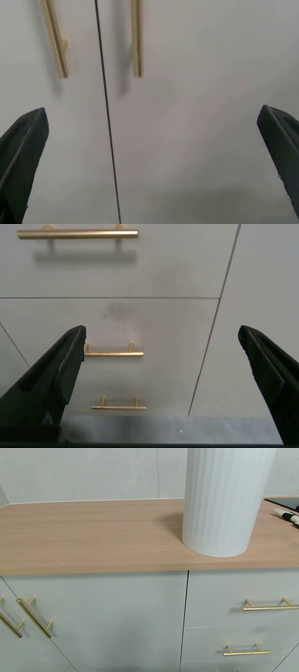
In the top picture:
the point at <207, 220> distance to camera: 22 inches.
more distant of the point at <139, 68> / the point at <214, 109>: The point at <214, 109>.
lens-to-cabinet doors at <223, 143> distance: 16 inches.
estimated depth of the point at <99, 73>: 12 inches.
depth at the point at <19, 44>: 11 inches.
